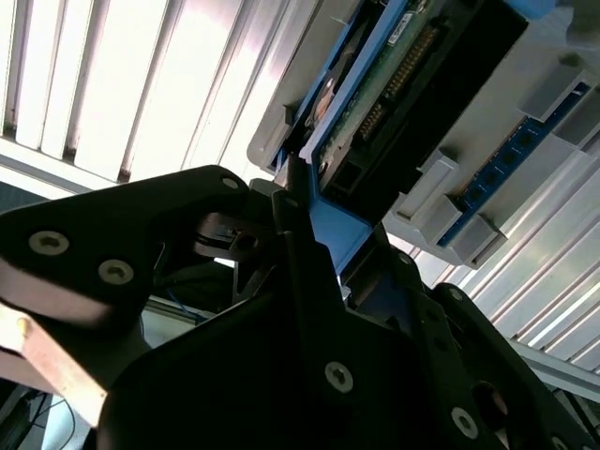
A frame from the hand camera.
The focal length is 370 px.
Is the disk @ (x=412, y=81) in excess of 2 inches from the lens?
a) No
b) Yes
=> b
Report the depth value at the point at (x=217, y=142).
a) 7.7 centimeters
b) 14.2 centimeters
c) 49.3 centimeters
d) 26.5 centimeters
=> d
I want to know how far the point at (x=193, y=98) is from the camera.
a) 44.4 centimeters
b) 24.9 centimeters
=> b
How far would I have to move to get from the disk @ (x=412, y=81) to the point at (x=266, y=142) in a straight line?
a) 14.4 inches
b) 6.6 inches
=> b
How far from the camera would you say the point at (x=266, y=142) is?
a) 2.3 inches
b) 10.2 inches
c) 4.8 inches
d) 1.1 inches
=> b
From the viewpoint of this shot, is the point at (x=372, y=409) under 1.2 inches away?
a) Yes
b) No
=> b
